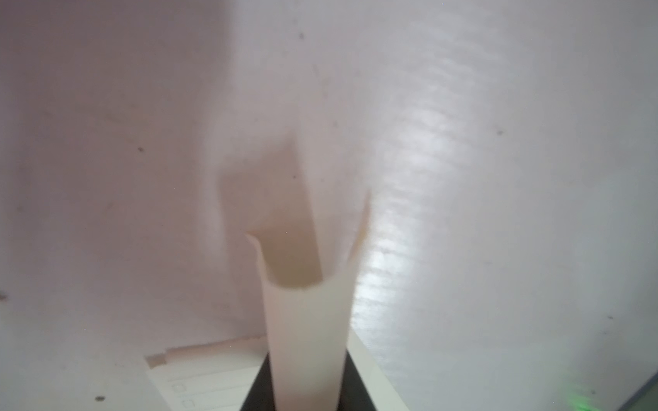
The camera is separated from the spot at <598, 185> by 84 mm.
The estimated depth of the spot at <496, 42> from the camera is 67 mm.
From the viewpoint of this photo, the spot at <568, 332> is 108 mm away.
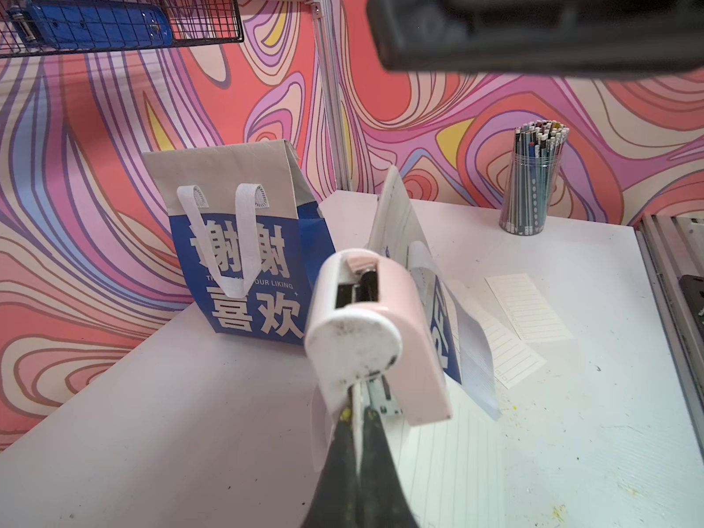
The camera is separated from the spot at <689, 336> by 377 mm.
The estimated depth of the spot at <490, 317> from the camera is 445 mm.
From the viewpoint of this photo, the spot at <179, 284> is 560 mm away.
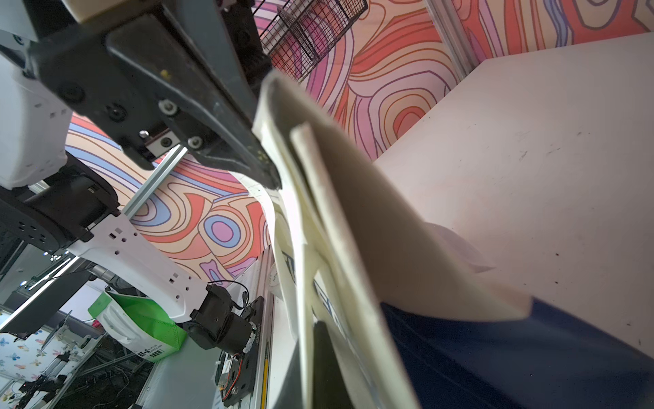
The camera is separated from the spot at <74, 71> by 99 mm.
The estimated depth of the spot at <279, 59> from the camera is 552 mm.
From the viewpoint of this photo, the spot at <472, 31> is 541 mm away.
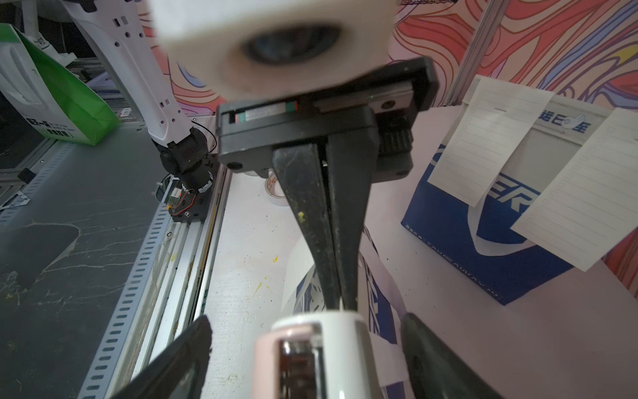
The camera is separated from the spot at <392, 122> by 125 mm.
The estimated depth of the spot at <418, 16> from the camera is 590 mm.
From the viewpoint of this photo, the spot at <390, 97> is 103 mm away.
